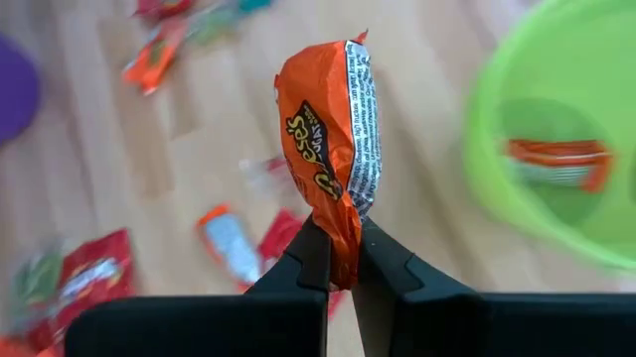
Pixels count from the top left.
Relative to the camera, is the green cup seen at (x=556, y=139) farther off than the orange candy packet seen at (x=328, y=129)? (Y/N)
Y.
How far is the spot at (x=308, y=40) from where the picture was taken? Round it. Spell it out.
Thirty-one centimetres.
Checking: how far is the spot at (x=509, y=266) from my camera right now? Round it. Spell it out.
Twenty-five centimetres.
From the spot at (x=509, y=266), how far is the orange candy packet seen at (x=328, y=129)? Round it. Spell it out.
Twenty-three centimetres.
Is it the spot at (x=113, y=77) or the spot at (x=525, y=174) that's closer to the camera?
The spot at (x=525, y=174).
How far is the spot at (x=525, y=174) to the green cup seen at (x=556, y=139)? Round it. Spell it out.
Four centimetres.
